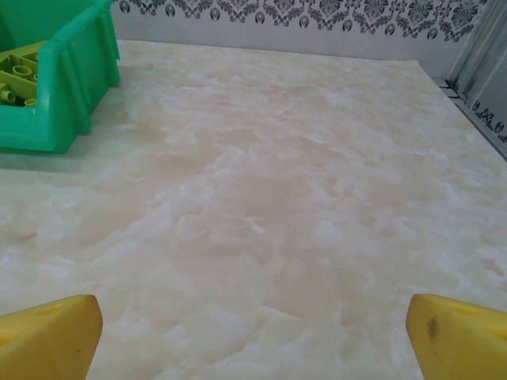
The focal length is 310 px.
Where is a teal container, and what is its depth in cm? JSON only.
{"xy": [73, 70], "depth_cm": 23.2}
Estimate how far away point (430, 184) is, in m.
0.259
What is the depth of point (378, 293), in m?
0.184
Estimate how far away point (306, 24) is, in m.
0.421
